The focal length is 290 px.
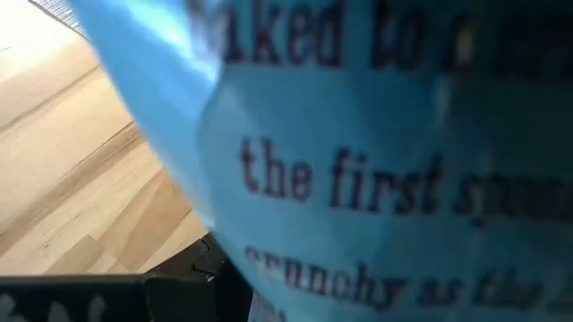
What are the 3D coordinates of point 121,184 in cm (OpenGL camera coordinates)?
(-11.7, -1.4, -20.2)

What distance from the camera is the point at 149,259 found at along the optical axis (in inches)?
7.62

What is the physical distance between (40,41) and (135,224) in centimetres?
15.8

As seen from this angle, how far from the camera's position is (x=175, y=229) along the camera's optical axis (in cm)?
20.1

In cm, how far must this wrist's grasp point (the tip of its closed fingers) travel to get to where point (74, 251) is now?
17.3

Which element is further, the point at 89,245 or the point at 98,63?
the point at 98,63

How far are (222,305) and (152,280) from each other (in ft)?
0.098

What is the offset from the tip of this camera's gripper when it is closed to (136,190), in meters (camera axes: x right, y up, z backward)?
(-0.117, 0.001, -0.093)

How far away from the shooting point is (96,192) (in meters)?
0.197

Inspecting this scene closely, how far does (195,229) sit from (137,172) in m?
0.058

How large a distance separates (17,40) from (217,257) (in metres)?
0.262

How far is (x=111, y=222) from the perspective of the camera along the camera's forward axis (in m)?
0.195

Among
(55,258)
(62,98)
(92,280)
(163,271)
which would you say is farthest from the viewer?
(62,98)

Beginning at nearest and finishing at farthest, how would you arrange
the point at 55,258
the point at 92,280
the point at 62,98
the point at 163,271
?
the point at 92,280, the point at 163,271, the point at 55,258, the point at 62,98

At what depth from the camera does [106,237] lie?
0.631 feet

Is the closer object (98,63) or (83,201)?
(83,201)

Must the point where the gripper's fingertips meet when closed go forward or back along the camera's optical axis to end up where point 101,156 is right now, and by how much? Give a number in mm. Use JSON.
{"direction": "forward", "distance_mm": 94}

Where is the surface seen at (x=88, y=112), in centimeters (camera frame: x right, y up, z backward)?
(-14.6, 3.8, -20.9)

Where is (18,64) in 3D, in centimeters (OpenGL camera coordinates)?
(-19.6, 7.2, -20.9)

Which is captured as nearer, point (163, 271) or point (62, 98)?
point (163, 271)

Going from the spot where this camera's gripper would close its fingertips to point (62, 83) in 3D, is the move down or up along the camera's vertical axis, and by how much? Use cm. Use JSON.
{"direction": "up", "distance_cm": 7.8}

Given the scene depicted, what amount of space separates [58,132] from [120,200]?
0.216 feet

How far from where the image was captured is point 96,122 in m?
0.208

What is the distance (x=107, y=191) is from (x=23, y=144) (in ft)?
0.213

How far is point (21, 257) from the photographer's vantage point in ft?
0.593

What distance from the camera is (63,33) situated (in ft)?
0.724

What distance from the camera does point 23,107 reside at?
0.662 ft
